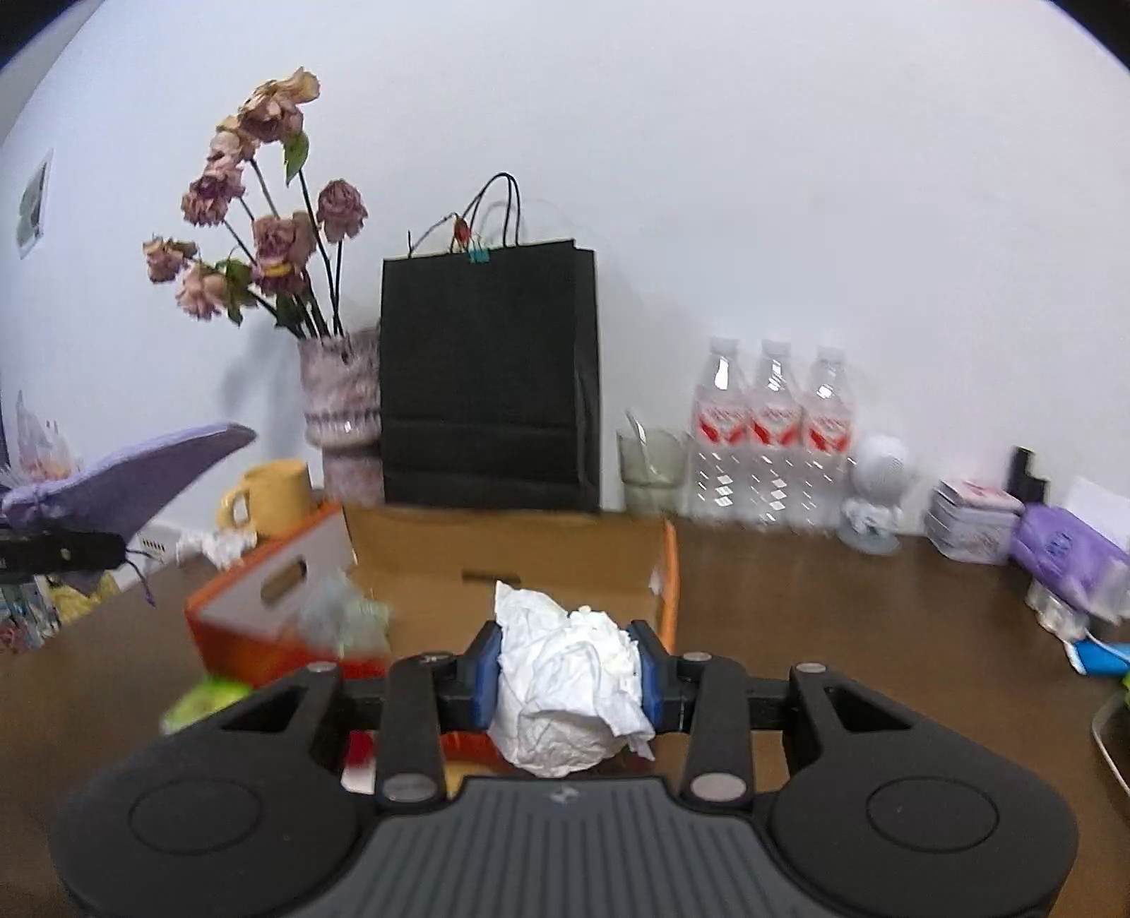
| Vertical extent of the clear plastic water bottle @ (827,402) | 20.6 cm |
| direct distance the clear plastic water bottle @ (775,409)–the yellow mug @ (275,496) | 60.2 cm |
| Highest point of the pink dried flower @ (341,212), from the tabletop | 41.5 cm |
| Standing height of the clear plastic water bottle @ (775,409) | 20.5 cm |
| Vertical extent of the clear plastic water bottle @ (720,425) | 20.5 cm |
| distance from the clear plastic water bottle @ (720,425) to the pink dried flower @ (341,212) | 48.5 cm |
